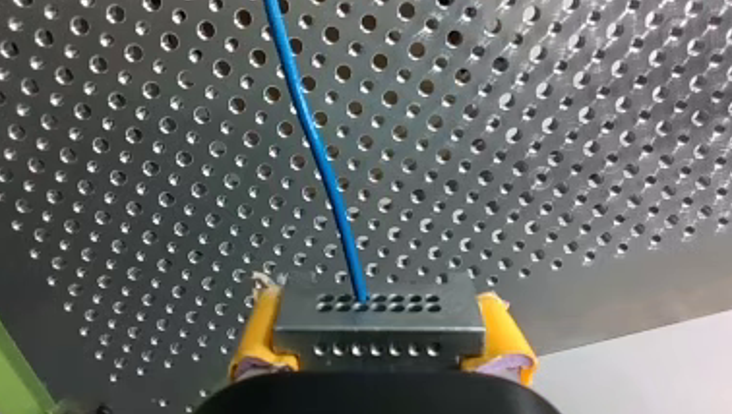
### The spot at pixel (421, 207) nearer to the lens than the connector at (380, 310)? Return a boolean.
False

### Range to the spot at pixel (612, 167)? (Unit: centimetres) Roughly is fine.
The depth is 33 cm.

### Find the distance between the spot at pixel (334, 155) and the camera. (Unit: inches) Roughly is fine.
I'd say 13 in.

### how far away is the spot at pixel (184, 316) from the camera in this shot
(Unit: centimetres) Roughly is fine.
Maybe 37 cm.

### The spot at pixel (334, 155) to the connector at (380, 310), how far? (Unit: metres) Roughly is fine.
Around 0.22 m.

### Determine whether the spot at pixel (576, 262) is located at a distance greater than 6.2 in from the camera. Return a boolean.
True

